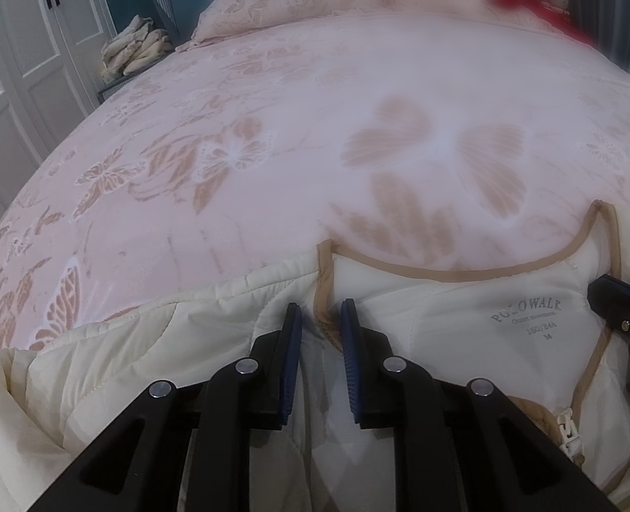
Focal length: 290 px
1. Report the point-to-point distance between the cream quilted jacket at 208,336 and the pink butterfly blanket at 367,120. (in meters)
0.182
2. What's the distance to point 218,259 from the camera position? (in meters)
0.139
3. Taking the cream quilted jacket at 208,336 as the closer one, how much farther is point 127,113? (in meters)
0.253
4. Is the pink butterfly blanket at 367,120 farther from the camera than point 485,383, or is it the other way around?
pink butterfly blanket at 367,120
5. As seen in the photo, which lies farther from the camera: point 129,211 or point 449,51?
point 449,51
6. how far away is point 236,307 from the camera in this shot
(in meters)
0.119
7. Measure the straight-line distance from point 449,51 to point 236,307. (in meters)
0.444
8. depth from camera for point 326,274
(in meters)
0.124
